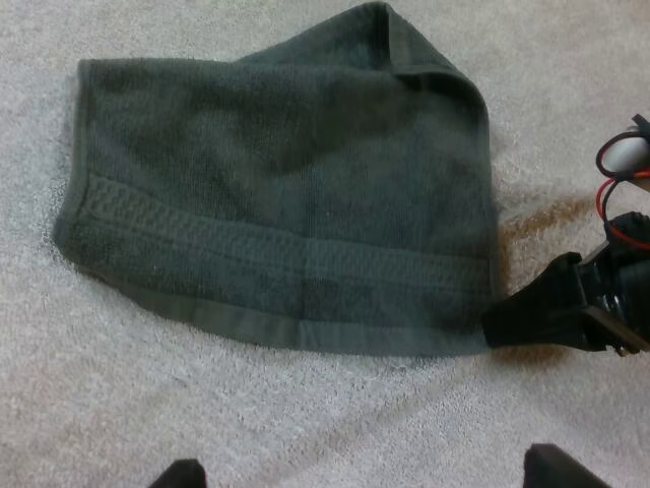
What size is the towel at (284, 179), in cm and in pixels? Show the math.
Physical size ≈ 26.4 cm
Edge pixels: (70, 179), (491, 179)
Size in the image = 491 - 70 = 421 px
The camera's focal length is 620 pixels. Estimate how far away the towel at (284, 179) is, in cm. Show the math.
Depth = focal length × physical size / size in the image = 620 × 26.4 / 421 = 38.9 cm
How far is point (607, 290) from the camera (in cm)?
28.4
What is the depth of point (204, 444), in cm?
31.4
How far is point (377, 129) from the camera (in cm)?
40.6
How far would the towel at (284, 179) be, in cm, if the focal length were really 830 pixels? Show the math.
Depth = focal length × physical size / size in the image = 830 × 26.4 / 421 = 52.0 cm
